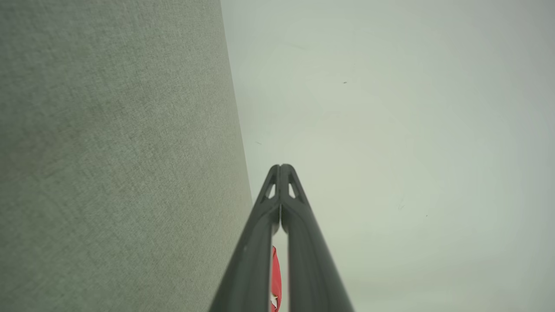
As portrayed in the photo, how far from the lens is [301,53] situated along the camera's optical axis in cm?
52.3

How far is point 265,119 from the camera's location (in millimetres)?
612

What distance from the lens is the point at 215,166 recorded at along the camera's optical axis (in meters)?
0.326

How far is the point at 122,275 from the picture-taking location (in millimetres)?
153

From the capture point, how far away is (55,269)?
0.361 ft

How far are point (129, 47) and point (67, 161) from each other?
0.097 metres

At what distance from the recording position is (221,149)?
0.358 meters

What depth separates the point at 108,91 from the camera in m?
0.139

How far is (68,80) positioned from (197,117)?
0.156 meters

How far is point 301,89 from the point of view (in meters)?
0.562

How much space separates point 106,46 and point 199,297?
0.948 feet

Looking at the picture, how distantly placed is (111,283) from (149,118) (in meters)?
0.129

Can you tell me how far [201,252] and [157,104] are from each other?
0.633 feet

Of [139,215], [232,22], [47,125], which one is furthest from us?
[232,22]

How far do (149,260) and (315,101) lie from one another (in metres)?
0.514

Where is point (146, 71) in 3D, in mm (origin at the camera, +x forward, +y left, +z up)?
(172, 111, 79)

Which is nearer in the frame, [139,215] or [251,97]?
[139,215]

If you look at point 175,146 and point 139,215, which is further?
point 175,146

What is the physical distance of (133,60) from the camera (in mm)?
158

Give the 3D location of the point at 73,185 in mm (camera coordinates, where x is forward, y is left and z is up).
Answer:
(119, 122, -12)

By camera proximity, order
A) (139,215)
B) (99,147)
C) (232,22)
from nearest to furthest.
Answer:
(99,147) < (139,215) < (232,22)

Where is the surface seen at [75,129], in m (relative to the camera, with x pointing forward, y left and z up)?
(0.119, 0.121, 0.021)

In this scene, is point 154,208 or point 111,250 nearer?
point 111,250
